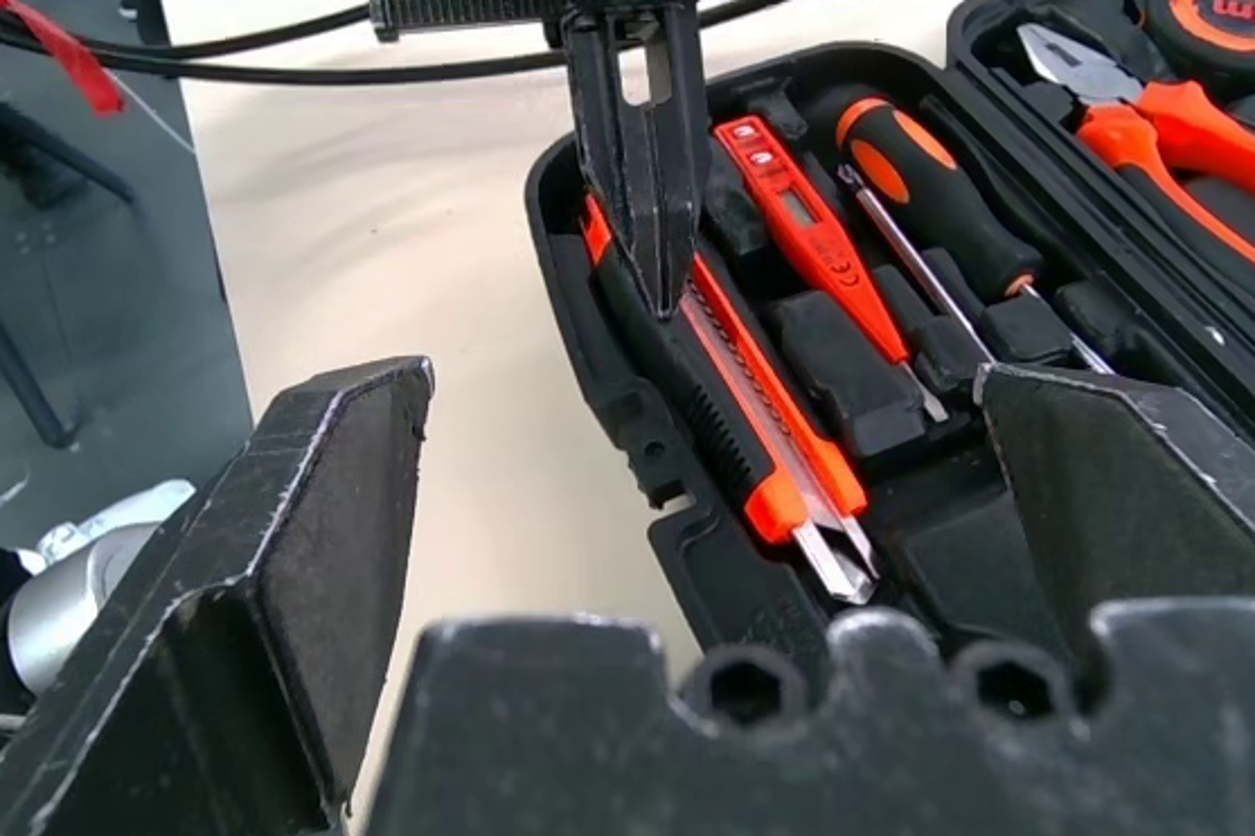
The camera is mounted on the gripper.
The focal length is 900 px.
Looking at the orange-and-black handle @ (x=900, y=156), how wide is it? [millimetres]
23 millimetres

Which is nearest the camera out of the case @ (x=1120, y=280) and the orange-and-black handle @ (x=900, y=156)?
the case

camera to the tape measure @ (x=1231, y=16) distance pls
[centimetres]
28.5 centimetres

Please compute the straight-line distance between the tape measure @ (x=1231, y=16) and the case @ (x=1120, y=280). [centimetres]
12.2 centimetres

